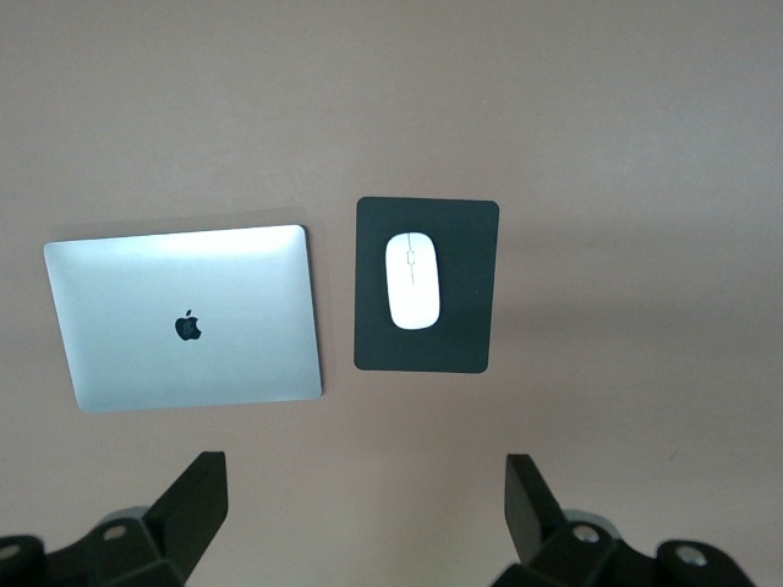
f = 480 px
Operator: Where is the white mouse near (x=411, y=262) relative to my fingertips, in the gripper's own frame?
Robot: Right: 28 millimeters, up: 70 millimeters and forward: 377 millimeters
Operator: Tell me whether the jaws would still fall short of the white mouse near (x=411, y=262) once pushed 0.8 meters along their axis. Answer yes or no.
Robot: No
